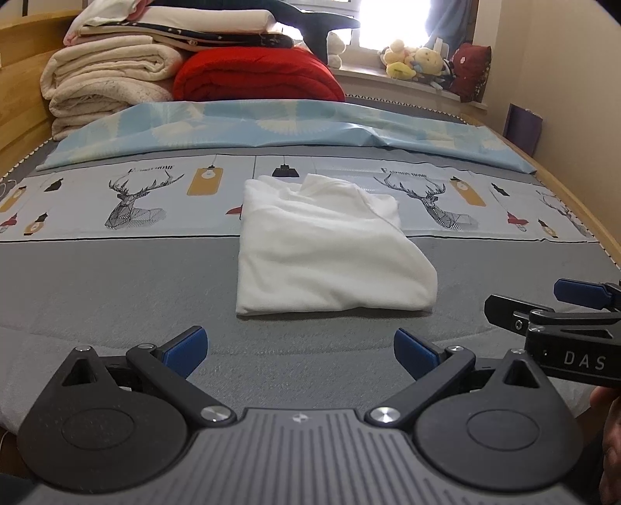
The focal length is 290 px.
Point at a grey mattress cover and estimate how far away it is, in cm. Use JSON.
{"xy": [113, 295], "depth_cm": 33.0}
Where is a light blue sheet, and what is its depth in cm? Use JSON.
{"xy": [236, 123], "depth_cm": 76.8}
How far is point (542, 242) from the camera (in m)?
0.51
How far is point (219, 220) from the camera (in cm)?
46.4
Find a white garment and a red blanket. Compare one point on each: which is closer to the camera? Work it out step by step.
White garment: at (322, 244), depth ≈ 36.5 cm
Red blanket: at (221, 72), depth ≈ 74.8 cm
Compare the depths: 36.5 < 74.8
Closer: white garment
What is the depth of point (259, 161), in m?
0.65
